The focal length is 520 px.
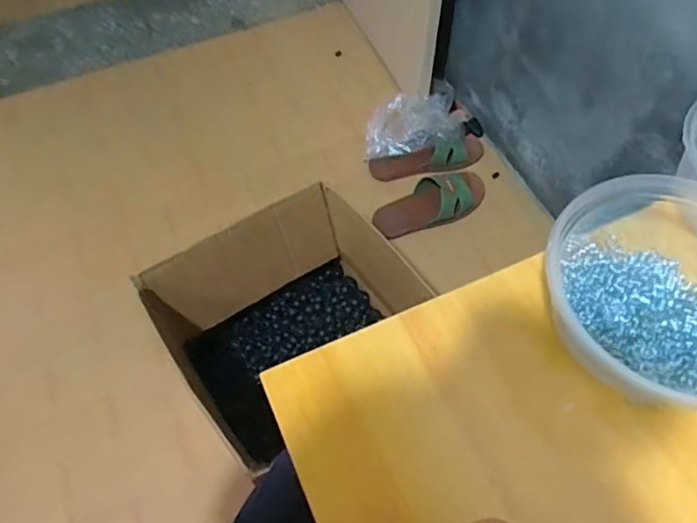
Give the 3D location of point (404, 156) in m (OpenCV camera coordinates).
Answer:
(0.107, -0.202, 1.002)

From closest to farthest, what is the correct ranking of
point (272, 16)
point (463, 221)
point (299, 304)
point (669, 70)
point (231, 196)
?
1. point (669, 70)
2. point (299, 304)
3. point (463, 221)
4. point (231, 196)
5. point (272, 16)

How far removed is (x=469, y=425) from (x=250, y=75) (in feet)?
3.257

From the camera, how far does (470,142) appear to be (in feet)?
3.357

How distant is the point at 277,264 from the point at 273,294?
0.183 ft

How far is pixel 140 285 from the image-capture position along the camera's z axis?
2.123ft

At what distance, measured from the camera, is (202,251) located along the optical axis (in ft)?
2.218

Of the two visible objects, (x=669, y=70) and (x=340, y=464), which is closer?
(x=340, y=464)

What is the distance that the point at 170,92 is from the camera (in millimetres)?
1035

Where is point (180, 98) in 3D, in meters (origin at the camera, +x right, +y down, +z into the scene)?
(-0.337, -0.326, 1.045)

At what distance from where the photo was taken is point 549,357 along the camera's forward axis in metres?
0.324

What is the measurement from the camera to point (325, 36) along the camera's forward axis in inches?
46.59

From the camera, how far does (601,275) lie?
0.326 m

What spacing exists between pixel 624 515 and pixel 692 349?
100 millimetres

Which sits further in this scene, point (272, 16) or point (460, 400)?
point (272, 16)

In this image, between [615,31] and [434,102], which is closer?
[615,31]

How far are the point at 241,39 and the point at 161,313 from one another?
684 millimetres

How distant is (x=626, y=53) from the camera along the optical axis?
68.2 centimetres

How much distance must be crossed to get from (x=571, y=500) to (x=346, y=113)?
1.084m

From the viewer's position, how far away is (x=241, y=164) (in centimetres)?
113.3

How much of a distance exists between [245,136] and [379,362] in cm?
91.8

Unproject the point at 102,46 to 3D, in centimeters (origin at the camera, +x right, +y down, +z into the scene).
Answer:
(-55.2, -48.1, 116.8)

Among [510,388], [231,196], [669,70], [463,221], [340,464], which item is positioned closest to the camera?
[340,464]
